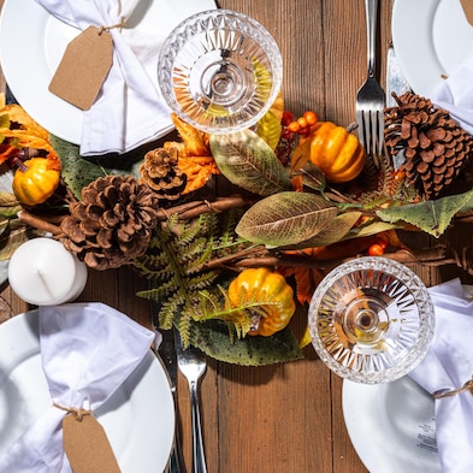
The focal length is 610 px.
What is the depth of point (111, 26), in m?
0.694
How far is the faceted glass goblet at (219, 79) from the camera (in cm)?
68.1
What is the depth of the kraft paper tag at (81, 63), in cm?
69.7
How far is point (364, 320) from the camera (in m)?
0.644
